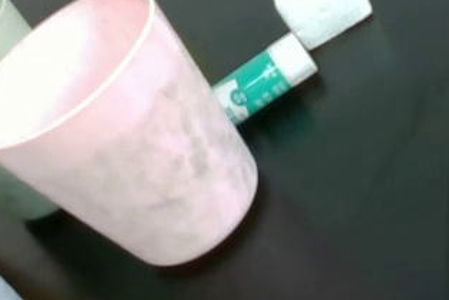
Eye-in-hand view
what is distance of the pink cup located at (99,111) to the camera 24.1 centimetres
I'm wondering whether the pink cup located at (99,111) is less wide than 3 centimetres. no
Whats the length of the pink cup located at (99,111) 9.6 centimetres
